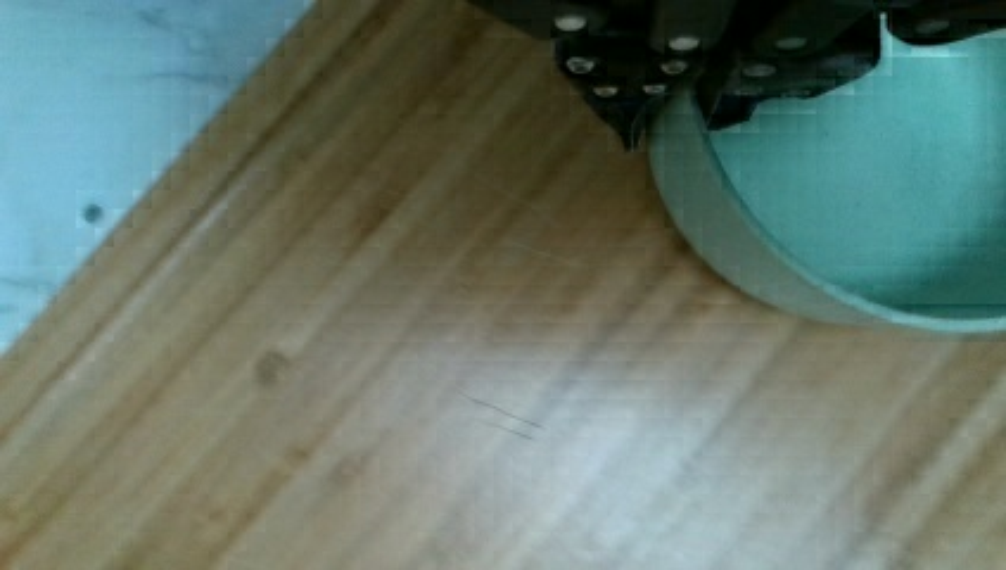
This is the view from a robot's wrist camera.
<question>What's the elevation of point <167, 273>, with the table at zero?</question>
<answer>0 cm</answer>
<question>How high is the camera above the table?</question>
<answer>21 cm</answer>
